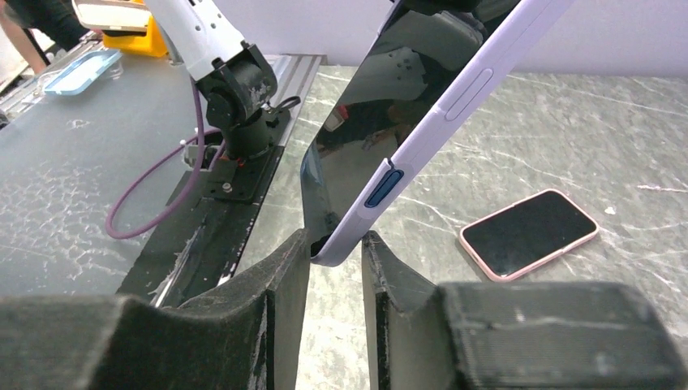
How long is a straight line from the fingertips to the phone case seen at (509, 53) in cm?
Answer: 9.3 centimetres
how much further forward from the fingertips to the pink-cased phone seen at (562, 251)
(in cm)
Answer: 11.7 centimetres
